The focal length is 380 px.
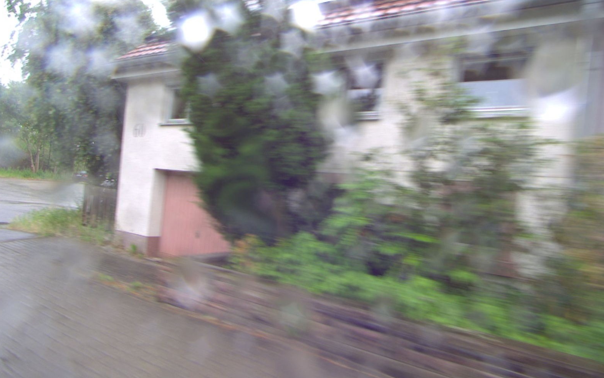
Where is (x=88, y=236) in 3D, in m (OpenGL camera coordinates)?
(-5.24, -1.13, -9.39)

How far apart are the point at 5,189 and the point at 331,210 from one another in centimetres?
2285

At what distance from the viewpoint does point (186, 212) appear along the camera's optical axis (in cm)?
831

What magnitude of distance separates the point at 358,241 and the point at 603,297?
221 cm

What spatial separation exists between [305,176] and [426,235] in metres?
1.60

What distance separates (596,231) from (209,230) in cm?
652

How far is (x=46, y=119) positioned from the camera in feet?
32.0

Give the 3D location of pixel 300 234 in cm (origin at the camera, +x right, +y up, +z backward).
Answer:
(-2, -63, -539)

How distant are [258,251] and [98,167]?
802 centimetres

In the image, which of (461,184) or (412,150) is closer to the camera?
(461,184)

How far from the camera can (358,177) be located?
482 cm

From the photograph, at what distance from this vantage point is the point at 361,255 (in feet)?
13.5

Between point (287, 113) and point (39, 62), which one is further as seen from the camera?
point (39, 62)

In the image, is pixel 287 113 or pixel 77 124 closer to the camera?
pixel 287 113

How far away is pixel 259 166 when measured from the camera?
177 inches

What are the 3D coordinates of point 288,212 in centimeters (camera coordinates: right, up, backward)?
(-19, -32, -525)

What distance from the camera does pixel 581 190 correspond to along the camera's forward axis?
3.54 m

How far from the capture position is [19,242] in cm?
754

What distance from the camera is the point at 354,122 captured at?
19.6ft

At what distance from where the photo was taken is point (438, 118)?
4300 millimetres

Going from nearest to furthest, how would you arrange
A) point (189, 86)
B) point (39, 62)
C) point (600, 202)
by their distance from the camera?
point (600, 202) → point (189, 86) → point (39, 62)

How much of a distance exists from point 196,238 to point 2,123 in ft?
117

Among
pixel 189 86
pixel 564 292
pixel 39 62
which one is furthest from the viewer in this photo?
pixel 39 62
